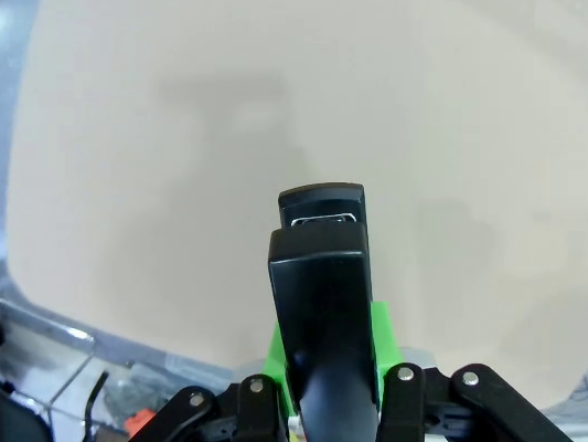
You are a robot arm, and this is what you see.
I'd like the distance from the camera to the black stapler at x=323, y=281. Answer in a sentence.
In this image, the depth of the black stapler at x=323, y=281 is roughly 0.106 m.
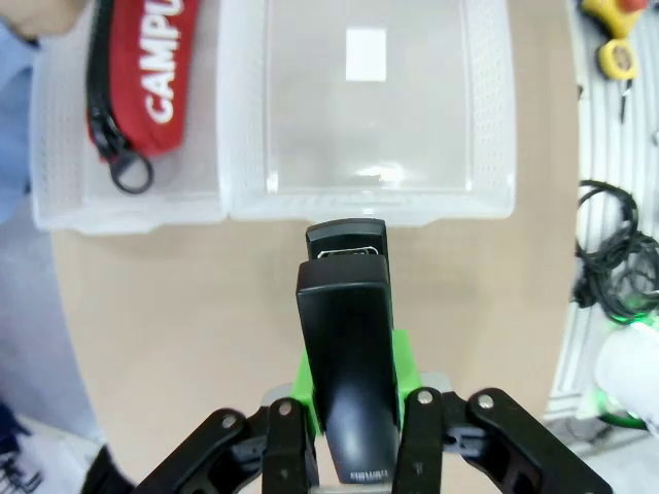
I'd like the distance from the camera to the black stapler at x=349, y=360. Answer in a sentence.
In this image, the depth of the black stapler at x=349, y=360 is roughly 0.109 m.
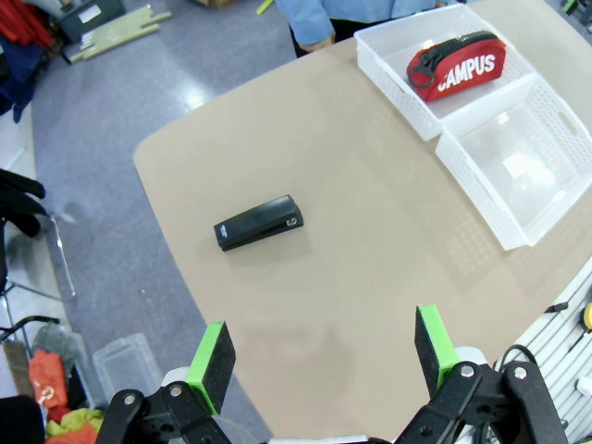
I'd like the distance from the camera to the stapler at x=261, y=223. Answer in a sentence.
In this image, the depth of the stapler at x=261, y=223 is roughly 0.430 m.
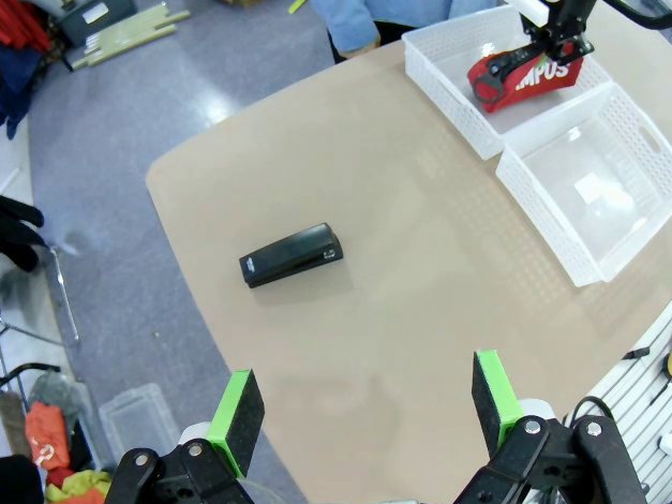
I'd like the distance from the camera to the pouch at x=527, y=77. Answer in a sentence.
In this image, the depth of the pouch at x=527, y=77 is roughly 0.477 m.
